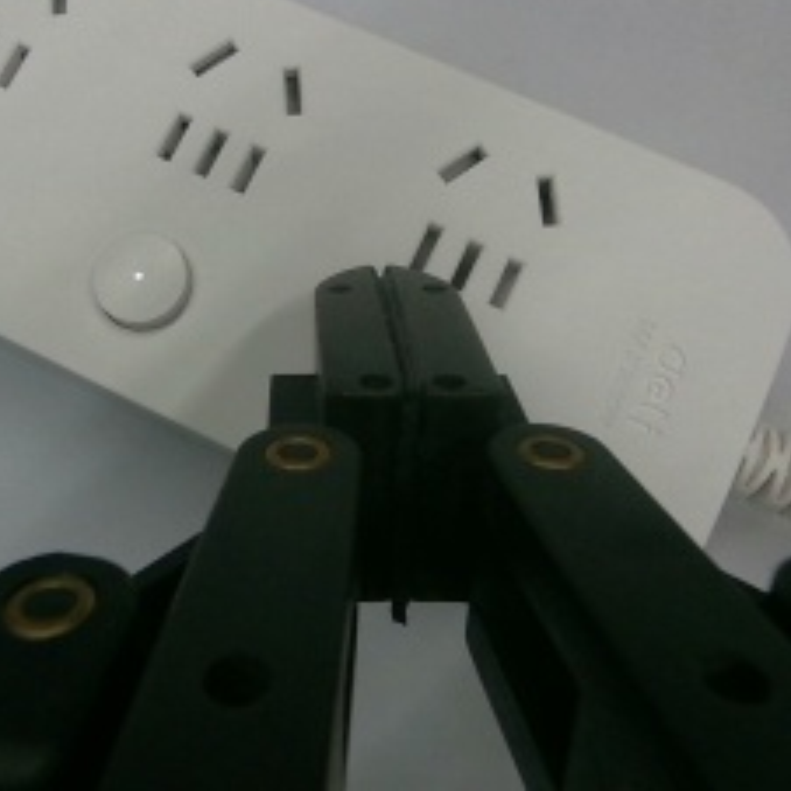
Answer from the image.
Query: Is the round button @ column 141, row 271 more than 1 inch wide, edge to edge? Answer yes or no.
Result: No
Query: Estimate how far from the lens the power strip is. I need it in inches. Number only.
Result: 4.6
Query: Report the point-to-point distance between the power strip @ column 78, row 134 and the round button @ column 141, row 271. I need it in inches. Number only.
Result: 1.0
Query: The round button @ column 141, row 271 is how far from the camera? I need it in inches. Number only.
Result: 4.4
